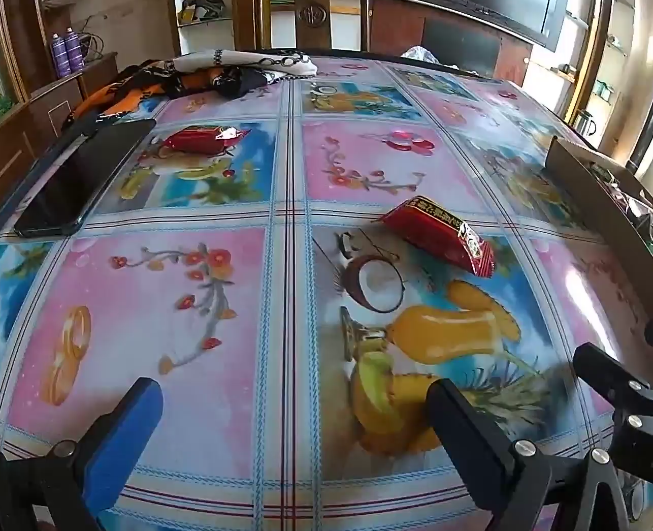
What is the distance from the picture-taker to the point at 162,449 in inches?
3.47

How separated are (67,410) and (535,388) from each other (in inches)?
8.41

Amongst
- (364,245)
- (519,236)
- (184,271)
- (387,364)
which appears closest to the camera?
(387,364)

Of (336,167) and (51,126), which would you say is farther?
(51,126)

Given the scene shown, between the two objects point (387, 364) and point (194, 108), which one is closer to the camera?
point (387, 364)

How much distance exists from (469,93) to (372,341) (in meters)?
0.488

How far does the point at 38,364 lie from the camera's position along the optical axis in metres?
0.098

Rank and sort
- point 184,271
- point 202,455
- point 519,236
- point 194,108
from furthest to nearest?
point 194,108 → point 519,236 → point 184,271 → point 202,455

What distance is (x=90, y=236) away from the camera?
15.5cm

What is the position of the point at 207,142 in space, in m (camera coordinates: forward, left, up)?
(0.208, 0.086, 0.094)

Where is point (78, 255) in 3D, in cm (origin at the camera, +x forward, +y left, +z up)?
(14.4, 14.8, 0.9)

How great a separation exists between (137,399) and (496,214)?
23.0 centimetres

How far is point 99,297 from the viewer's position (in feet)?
0.419

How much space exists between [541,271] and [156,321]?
0.717 ft

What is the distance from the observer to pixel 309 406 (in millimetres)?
107

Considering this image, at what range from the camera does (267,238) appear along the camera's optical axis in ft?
0.531

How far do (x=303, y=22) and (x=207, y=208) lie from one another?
1.016m

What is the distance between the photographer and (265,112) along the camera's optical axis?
27.5 cm

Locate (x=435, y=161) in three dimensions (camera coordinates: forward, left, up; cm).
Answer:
(23.3, -8.9, 8.5)

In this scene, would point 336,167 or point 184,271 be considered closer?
point 184,271

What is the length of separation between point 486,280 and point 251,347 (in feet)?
0.414

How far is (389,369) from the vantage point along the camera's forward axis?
0.120m

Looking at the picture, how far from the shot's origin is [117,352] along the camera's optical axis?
111 mm
